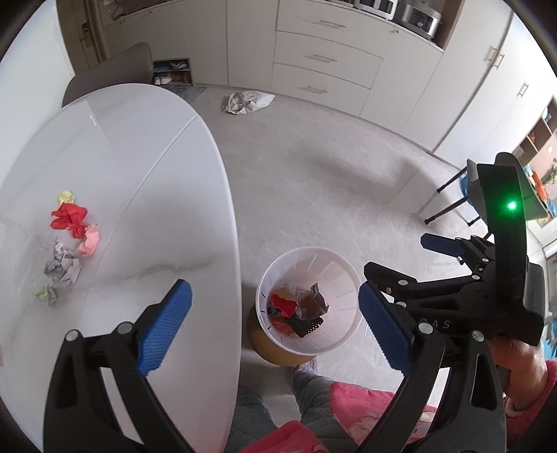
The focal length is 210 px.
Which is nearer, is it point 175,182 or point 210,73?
point 175,182

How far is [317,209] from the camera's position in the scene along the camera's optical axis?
1.168 metres

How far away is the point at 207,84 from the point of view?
64.71 inches

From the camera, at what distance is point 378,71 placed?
112.4cm

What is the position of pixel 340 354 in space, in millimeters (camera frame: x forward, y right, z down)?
(847, 307, 599)

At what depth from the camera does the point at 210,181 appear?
0.290m

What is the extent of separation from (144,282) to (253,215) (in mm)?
908

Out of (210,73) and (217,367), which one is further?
(210,73)

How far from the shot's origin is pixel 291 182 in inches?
48.46

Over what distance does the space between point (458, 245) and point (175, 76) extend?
2.455 meters

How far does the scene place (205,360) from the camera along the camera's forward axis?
0.632ft

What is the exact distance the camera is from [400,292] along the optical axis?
12.2 centimetres

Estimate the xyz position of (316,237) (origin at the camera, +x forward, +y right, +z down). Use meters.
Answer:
(1.096, 0.217, 0.055)

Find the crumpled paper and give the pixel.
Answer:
(88, 241)

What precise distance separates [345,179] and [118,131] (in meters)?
1.231

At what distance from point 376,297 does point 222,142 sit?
144.1 cm

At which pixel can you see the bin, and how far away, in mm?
(343, 275), 516 mm

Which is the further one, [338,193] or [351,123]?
[351,123]

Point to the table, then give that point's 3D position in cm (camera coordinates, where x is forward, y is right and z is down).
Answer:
(167, 195), at (27.5, -15.2, -4.4)

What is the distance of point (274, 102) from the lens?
1.581 meters
